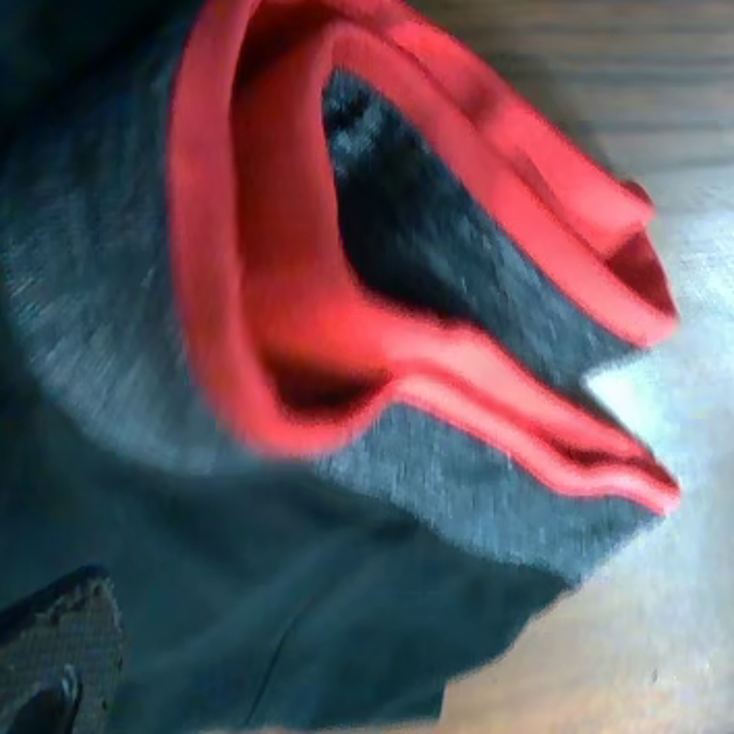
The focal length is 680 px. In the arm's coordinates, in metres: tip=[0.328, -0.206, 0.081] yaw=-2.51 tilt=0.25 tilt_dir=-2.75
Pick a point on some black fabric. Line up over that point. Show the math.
Black fabric: pixel (307, 610)
Spot straight below the gripper: (387, 410)
Gap right in the picture ≈ -0.022 m
Gap up in the picture ≈ -0.091 m
Picture right, in the arm's axes = (cos(yaw), sin(yaw)) = (cos(-2.51), sin(-2.51)) = (-0.807, -0.590)
Picture up, in the arm's axes = (-sin(yaw), cos(yaw)) = (0.590, -0.807)
Move = gap right × picture right + gap up × picture up = -0.022 × (-0.807, -0.590) + (-0.091) × (0.590, -0.807) = (-0.036, 0.086) m
Target = tip + move = (0.328, -0.206) + (-0.036, 0.086) = (0.292, -0.120) m
Length of the move = √((-0.036)² + 0.086²) = 0.093 m
Lined up before moving (within 0.02 m)? 0.093 ≥ 0.02, so no
